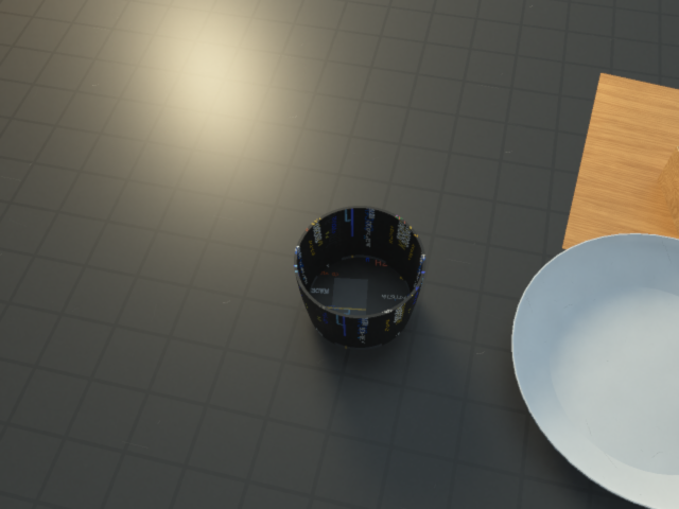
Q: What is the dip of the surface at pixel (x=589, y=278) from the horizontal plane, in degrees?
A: 29
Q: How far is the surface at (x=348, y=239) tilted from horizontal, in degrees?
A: 84
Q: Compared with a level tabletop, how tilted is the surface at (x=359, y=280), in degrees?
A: 0
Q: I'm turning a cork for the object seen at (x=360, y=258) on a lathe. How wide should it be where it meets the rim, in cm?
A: 11.5
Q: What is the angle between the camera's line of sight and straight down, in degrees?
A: 32
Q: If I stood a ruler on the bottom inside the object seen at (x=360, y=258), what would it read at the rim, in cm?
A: 7.9
